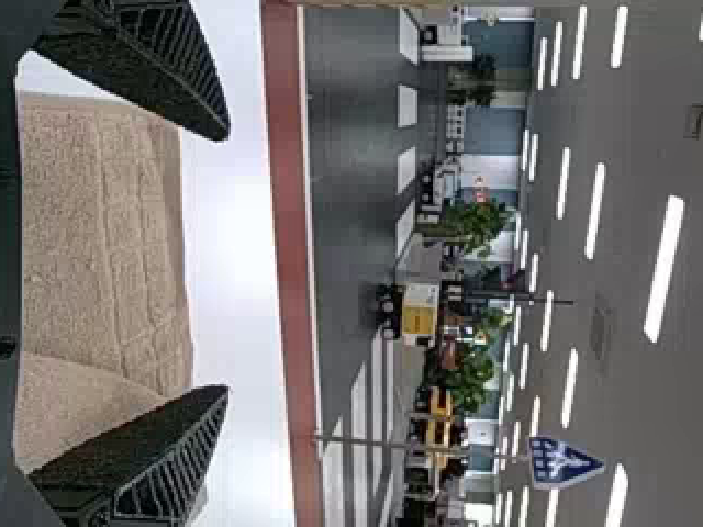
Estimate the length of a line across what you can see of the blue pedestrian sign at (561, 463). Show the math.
Actual span ≈ 48.2 cm
Edge pixels: (532, 463), (603, 463)
Span in the image = 603 - 532 = 71 px
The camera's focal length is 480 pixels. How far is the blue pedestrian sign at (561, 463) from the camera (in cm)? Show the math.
Depth = focal length · actual span / span in the image = 480 · 48.2 / 71 = 325.9 cm
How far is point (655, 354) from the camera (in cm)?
408.1
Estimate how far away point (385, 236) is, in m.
5.976
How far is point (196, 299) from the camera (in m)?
0.393
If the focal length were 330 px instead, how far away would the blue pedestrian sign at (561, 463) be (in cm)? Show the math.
Depth = focal length · actual span / span in the image = 330 · 48.2 / 71 = 224.0 cm
